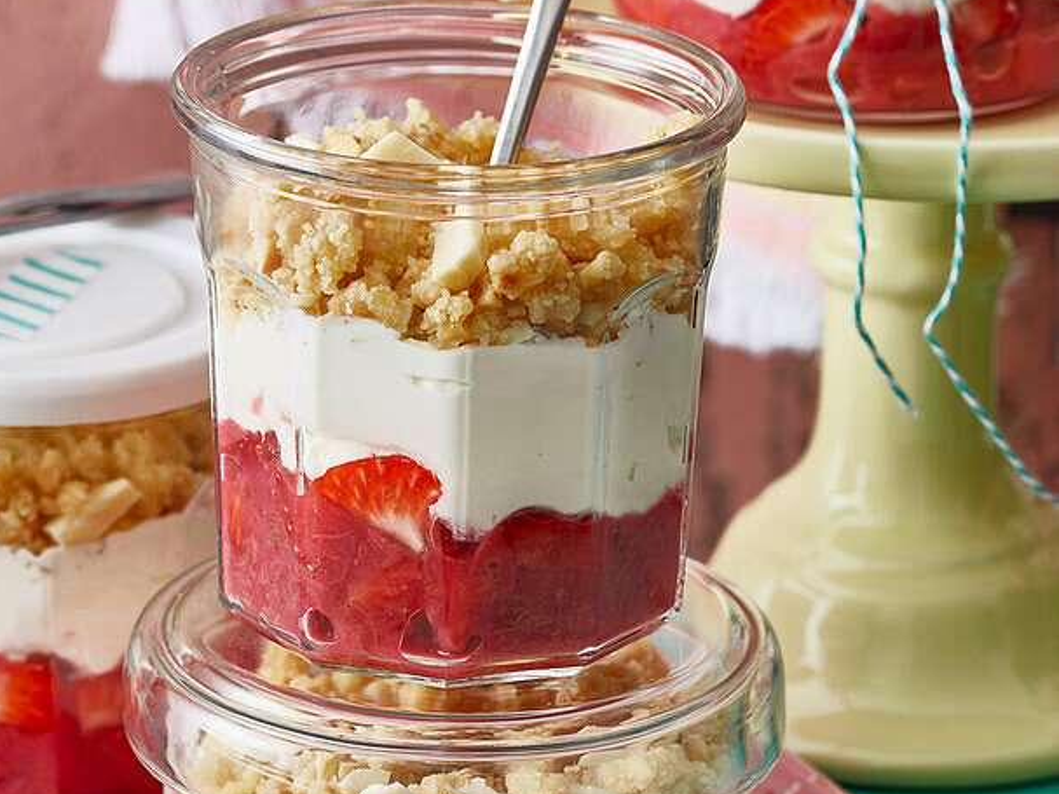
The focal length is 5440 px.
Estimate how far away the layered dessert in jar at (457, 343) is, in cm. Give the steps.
Edge pixels: (453, 2), (453, 683)
Real span ≈ 10.7 cm
Span in the image = 683 - 2 = 681 px
Distance = focal length · real span / span in the image = 5440 · 10.7 / 681 = 85.5 cm
